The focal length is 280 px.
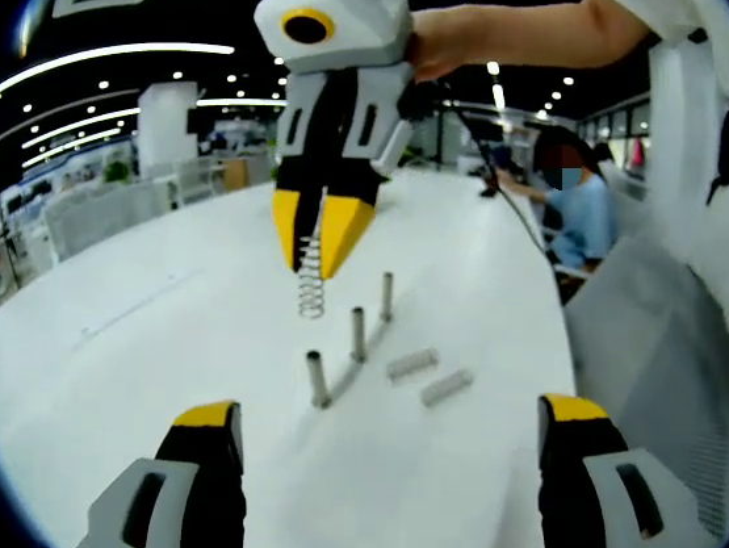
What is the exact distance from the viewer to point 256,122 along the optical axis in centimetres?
494.2

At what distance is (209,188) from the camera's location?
269.5 cm

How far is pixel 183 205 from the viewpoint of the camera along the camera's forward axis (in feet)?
8.071

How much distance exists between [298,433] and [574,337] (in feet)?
1.139

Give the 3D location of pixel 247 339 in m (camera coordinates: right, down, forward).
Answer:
(-0.132, 0.073, 0.288)

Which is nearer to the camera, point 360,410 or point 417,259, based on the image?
point 360,410

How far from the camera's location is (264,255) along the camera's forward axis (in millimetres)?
490

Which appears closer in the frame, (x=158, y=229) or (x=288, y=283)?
(x=288, y=283)

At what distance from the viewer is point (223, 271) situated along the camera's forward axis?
1.421ft

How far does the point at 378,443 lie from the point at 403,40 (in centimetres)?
26.5

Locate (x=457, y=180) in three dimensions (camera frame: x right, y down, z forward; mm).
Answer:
(521, -530, 1455)

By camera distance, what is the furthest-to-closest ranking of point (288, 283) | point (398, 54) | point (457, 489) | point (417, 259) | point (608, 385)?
point (417, 259)
point (288, 283)
point (608, 385)
point (457, 489)
point (398, 54)

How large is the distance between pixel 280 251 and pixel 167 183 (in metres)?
2.743

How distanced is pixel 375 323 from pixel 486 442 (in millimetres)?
182

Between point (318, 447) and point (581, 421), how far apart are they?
0.178 m

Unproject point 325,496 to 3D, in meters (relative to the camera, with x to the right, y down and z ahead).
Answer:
(-0.030, 0.149, 0.143)

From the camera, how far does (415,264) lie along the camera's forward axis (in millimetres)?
462

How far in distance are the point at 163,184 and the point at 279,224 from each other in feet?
9.750

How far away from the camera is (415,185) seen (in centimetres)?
117.7

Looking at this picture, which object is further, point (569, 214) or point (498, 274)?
point (569, 214)

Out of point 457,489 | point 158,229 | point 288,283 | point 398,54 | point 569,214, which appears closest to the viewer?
point 398,54

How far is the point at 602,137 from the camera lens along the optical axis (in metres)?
3.317

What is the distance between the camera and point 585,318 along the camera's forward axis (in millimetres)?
282
